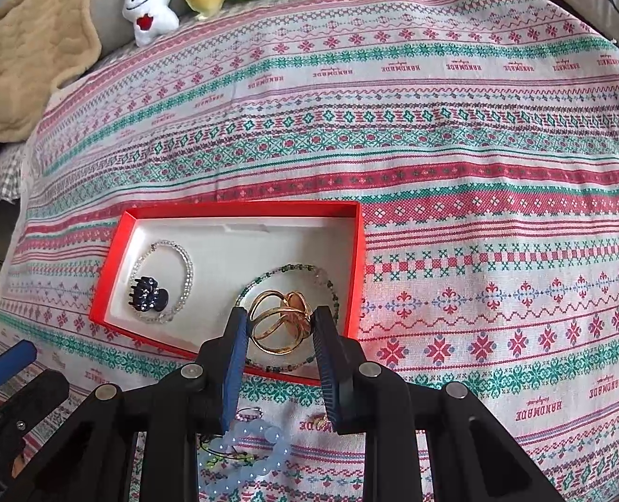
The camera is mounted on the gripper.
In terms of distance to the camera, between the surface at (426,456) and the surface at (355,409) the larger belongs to the surface at (426,456).
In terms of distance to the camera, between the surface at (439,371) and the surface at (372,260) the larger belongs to the surface at (372,260).
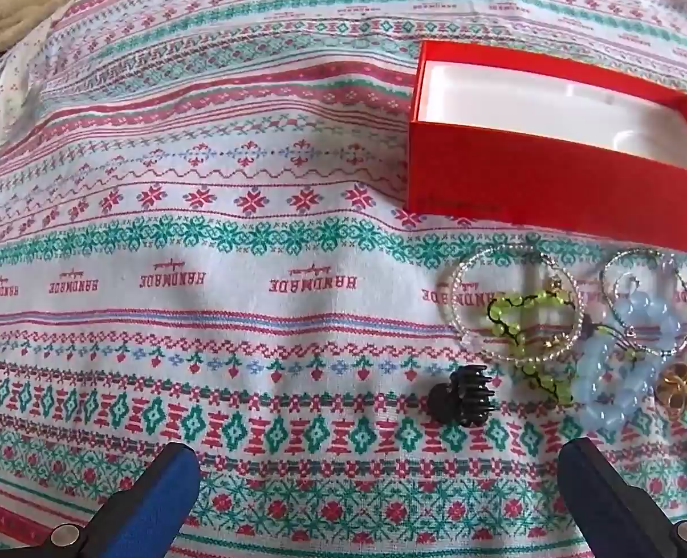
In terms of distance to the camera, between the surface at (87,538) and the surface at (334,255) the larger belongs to the surface at (334,255).
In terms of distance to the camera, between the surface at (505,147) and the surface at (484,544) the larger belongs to the surface at (505,147).
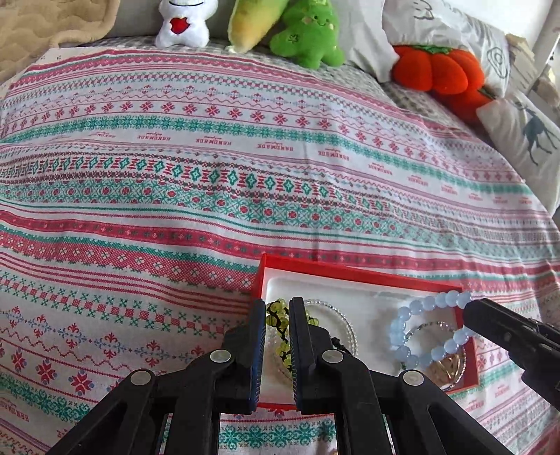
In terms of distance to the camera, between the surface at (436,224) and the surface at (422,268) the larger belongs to the surface at (436,224).
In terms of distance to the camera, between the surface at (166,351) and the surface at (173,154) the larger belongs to the surface at (173,154).
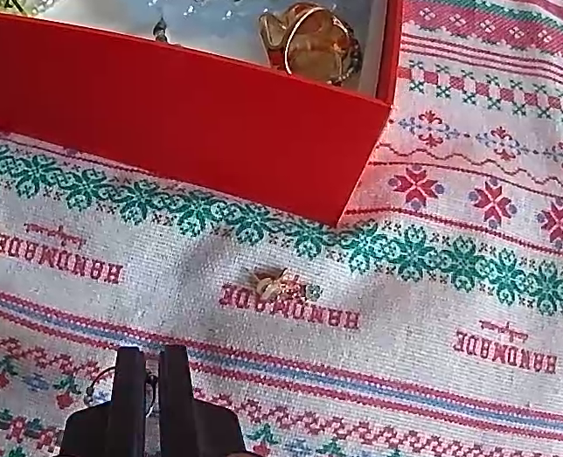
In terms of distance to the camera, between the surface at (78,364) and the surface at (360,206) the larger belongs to the surface at (360,206).
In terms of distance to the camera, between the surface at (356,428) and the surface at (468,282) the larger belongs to the surface at (468,282).
